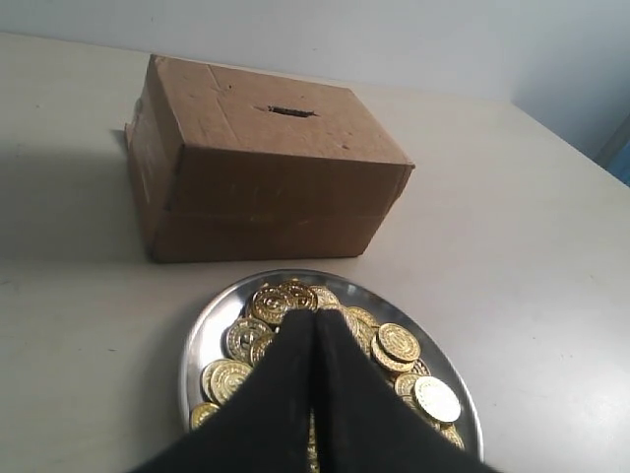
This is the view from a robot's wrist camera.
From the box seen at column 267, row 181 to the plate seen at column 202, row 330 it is 110mm.
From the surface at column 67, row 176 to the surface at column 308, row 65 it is 477mm.
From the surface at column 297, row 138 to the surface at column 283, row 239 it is 85mm.
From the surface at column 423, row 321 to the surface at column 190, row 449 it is 377mm.
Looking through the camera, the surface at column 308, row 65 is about 785mm away.
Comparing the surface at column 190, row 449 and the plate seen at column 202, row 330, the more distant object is the plate seen at column 202, row 330.
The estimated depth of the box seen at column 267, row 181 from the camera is 345mm.
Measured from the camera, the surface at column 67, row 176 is 404mm away.
